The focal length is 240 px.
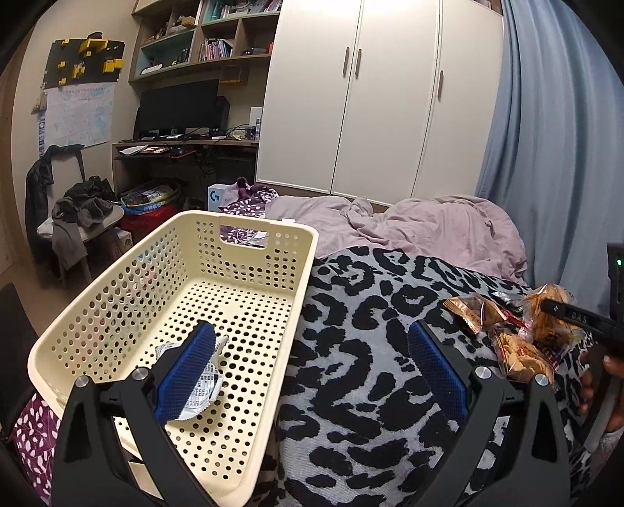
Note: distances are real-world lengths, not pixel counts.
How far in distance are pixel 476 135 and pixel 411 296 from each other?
1275 mm

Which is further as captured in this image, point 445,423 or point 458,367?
point 445,423

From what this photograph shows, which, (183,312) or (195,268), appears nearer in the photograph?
(183,312)

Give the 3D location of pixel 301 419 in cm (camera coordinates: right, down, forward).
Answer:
(-0.6, 11.1, 13.6)

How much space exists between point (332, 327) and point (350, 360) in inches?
1.58

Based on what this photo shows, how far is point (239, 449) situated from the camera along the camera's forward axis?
0.149 meters

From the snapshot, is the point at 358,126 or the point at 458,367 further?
the point at 358,126

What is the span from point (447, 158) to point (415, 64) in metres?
0.554

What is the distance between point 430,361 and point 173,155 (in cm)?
157.2

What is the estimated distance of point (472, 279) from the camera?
33.3 cm

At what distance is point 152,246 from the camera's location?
9.37 inches

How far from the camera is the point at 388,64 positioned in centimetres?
90.2

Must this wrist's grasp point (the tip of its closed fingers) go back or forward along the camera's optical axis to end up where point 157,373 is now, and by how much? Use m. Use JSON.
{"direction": "back", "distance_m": 0.065}

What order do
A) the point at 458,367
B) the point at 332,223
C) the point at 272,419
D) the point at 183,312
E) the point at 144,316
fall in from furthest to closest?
the point at 332,223, the point at 183,312, the point at 144,316, the point at 272,419, the point at 458,367

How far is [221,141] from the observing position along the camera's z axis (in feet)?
4.195

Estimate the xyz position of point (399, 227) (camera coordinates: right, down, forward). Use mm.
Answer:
(343, -106, 867)

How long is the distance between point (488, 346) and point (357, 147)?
1172 mm

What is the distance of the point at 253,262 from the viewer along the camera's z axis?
31.0 centimetres

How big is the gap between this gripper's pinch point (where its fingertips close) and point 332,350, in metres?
0.083

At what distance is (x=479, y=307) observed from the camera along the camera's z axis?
23.2 cm

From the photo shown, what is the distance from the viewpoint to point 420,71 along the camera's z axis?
878 mm

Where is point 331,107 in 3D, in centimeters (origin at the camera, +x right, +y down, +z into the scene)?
(11.4, -77.5, 108.1)

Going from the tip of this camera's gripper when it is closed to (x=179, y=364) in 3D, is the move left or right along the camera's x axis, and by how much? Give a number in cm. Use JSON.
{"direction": "left", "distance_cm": 4.8}

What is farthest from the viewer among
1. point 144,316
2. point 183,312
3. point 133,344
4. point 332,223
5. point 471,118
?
point 471,118

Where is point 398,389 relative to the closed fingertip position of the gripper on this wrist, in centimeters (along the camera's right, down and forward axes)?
(7.3, 7.4, 3.5)

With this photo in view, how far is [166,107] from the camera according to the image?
1361mm

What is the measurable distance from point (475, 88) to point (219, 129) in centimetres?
167.5
